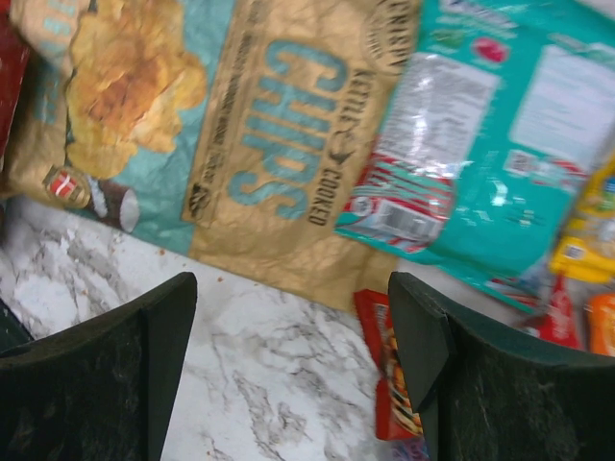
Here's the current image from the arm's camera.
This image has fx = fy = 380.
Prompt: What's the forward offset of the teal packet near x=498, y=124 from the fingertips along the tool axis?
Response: 9.4cm

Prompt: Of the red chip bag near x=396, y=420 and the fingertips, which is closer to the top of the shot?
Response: The fingertips

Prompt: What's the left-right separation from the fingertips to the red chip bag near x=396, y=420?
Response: Right by 6.1cm

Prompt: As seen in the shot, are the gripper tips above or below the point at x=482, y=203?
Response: Below

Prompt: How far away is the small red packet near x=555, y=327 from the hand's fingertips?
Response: 14.4cm

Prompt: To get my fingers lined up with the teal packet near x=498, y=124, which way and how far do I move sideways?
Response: Right by 11.2cm

